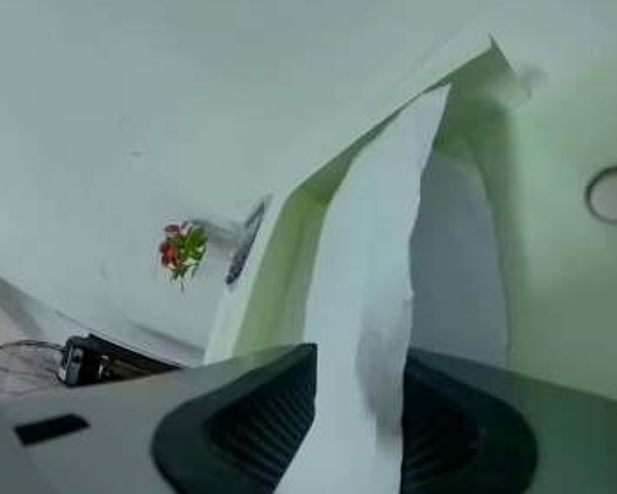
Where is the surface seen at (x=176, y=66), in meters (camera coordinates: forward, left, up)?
(0.295, 0.181, 0.230)

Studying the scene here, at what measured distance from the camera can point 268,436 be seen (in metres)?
0.081

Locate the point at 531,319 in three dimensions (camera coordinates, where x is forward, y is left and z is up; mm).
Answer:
(86, -89, -32)

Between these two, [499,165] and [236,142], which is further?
[236,142]

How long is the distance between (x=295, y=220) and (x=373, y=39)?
0.225 metres

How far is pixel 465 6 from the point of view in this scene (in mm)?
190

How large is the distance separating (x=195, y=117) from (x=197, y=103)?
0.023m

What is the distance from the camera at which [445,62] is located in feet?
0.383

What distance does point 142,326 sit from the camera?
45.54 inches

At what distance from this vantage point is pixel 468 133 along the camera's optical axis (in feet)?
0.474

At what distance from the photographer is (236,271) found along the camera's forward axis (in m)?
0.402

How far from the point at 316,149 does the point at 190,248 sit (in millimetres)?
296

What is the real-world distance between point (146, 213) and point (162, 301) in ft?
1.502

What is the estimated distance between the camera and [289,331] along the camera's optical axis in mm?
197

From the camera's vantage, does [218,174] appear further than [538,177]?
Yes

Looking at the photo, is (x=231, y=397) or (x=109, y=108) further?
(x=109, y=108)

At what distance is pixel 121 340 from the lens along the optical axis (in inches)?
59.55
